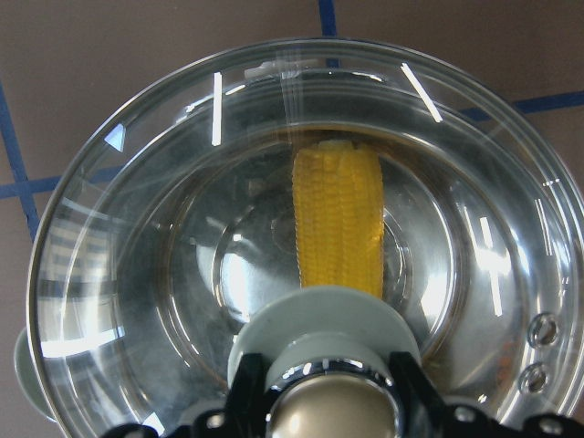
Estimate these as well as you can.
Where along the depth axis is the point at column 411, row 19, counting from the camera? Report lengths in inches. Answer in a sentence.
From where the picture was taken, the point at column 411, row 19 is about 11.4 in away.

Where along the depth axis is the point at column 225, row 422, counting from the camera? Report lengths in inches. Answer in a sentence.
From where the picture was taken, the point at column 225, row 422 is about 4.2 in away.

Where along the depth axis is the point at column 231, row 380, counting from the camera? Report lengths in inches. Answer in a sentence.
From where the picture was taken, the point at column 231, row 380 is about 5.9 in away.

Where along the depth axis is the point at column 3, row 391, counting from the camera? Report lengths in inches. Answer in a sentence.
From where the picture was taken, the point at column 3, row 391 is about 13.8 in away.

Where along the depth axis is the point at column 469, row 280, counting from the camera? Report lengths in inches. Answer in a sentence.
From where the picture was taken, the point at column 469, row 280 is about 10.3 in away.

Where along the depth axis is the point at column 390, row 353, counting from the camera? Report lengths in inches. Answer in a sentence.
From where the picture was taken, the point at column 390, row 353 is about 5.8 in away.

